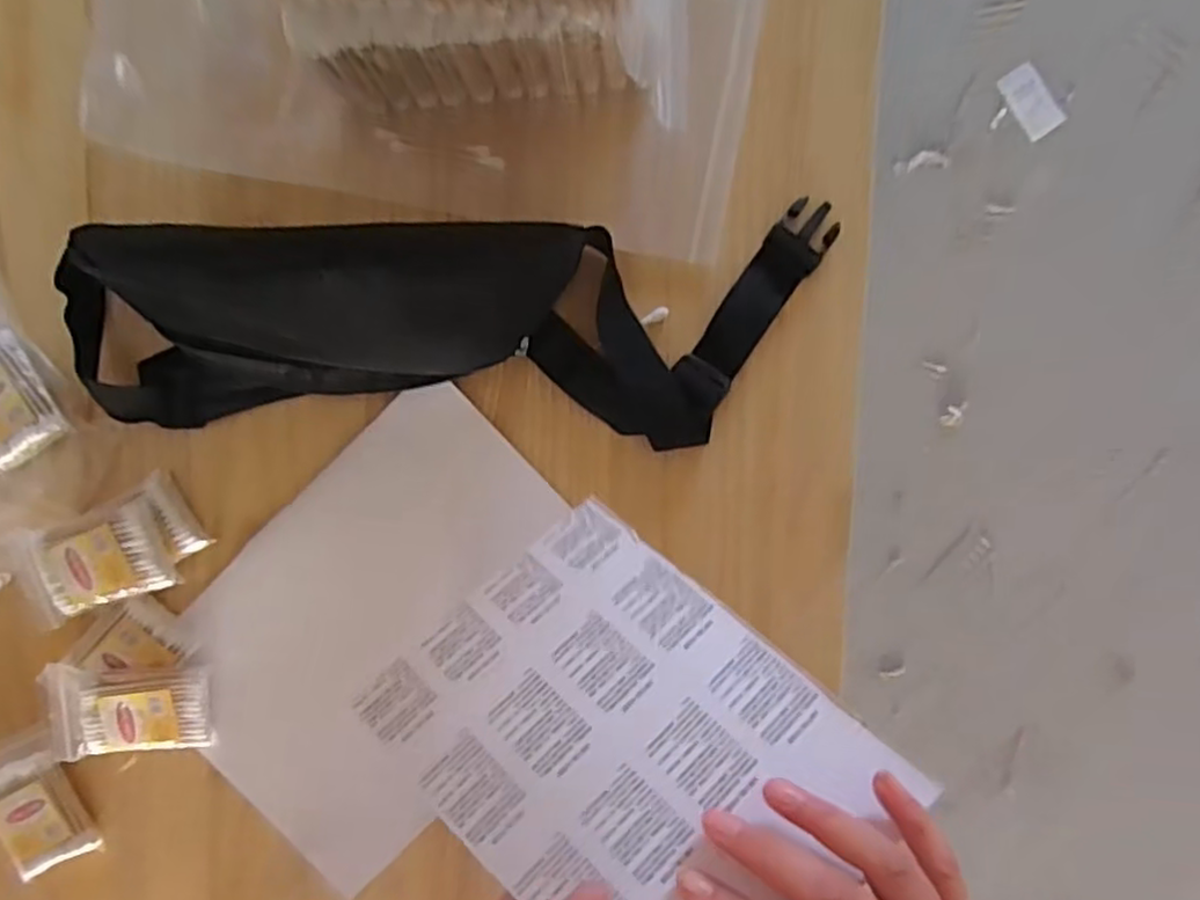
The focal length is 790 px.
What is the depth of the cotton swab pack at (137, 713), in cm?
51.5
